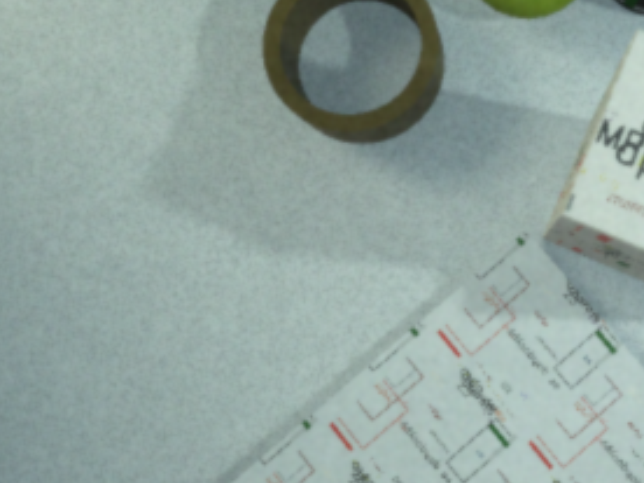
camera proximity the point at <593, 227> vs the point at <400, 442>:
the point at <593, 227>
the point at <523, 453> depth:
52.4 cm
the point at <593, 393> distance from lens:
51.8 cm
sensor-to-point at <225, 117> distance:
57.5 cm
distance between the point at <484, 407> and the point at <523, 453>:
3.2 cm
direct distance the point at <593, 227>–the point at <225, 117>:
29.4 cm
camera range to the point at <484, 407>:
52.9 cm
